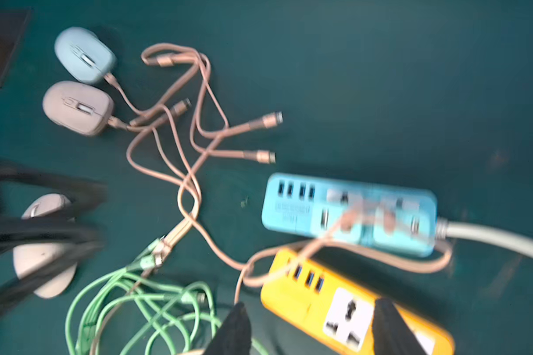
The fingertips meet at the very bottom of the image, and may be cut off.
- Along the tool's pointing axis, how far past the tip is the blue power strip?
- About 0.180 m along the axis.
